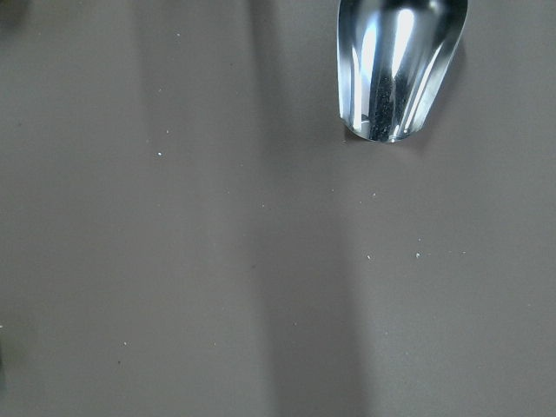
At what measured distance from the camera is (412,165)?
34.5 centimetres

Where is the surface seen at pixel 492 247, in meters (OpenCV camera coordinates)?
(0.175, 0.033, 0.329)

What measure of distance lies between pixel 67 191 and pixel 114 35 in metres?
0.172

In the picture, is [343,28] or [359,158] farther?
[359,158]

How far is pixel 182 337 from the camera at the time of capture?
1.309 ft

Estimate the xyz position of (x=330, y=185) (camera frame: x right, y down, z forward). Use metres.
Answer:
(0.046, -0.020, 0.362)

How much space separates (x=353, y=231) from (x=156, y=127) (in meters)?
0.220

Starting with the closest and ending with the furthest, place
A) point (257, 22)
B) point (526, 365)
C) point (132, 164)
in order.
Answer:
point (526, 365), point (257, 22), point (132, 164)

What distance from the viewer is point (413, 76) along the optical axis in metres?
0.322

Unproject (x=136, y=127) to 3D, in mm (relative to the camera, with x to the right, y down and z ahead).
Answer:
(-145, -82, 410)

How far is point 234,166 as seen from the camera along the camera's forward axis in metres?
0.385

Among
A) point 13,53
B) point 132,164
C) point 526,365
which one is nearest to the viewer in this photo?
point 526,365

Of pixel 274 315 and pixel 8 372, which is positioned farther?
pixel 8 372

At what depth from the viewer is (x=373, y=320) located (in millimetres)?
354

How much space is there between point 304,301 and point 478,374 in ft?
0.511

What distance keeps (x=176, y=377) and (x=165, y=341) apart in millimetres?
37

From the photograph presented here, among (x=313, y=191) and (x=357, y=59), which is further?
(x=313, y=191)

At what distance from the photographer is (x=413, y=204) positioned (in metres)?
0.345

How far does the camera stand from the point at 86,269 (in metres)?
0.426

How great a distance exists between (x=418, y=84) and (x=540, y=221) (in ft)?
0.481

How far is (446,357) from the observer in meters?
0.339

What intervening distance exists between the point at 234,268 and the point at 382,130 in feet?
0.609

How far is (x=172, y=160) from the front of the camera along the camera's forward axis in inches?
15.76
